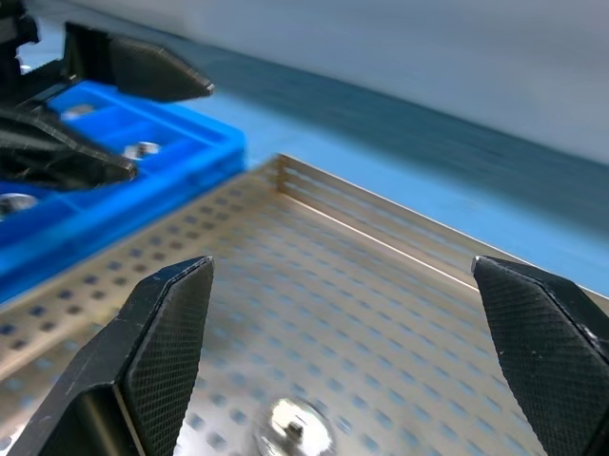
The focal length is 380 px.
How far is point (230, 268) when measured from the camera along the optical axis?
26.2cm

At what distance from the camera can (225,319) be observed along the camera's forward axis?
0.229m

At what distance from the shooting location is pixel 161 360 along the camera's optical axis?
0.221 ft

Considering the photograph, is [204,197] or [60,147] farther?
[204,197]

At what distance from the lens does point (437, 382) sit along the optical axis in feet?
0.673

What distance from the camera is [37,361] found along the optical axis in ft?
0.637

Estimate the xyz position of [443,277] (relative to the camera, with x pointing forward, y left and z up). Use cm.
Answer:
(26.5, -10.3, -3.5)

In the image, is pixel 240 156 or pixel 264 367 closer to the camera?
pixel 264 367

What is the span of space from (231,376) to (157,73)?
157 mm

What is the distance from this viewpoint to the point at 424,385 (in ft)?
0.669

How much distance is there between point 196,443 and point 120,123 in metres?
0.298

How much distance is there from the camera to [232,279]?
254mm

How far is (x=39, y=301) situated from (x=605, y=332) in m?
0.225

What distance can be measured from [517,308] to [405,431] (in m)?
0.133

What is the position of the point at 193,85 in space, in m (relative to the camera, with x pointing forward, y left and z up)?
(0.171, 0.048, 0.065)

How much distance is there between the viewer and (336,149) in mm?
395

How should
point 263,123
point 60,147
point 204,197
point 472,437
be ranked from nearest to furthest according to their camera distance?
point 60,147 → point 472,437 → point 204,197 → point 263,123

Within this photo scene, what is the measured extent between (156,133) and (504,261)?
328mm

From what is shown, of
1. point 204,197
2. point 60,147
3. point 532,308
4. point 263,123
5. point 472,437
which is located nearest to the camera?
point 532,308

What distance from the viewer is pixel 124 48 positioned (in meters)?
0.167

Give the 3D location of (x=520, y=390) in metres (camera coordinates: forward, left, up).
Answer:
(0.080, -0.048, -0.035)

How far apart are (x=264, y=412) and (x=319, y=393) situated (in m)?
0.030
